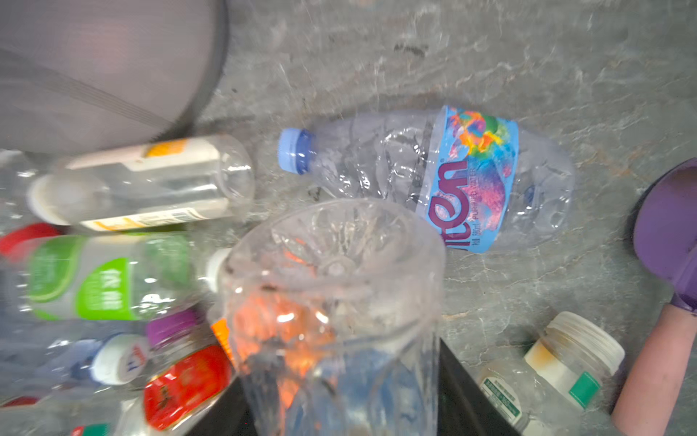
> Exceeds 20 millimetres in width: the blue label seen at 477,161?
Yes.
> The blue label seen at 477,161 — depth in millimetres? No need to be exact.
Looks like 154 millimetres.
